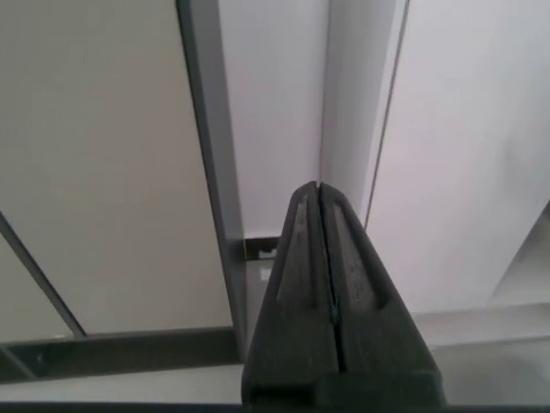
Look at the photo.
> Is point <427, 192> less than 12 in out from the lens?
Nope
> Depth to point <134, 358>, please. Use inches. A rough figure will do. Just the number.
23
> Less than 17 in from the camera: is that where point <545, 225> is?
Nope
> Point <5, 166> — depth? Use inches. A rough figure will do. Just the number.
14
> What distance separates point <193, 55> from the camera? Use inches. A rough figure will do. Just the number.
12
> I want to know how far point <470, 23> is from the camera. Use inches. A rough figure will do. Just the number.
11
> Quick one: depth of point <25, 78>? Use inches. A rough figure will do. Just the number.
12
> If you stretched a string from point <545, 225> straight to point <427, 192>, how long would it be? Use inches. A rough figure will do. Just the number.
17
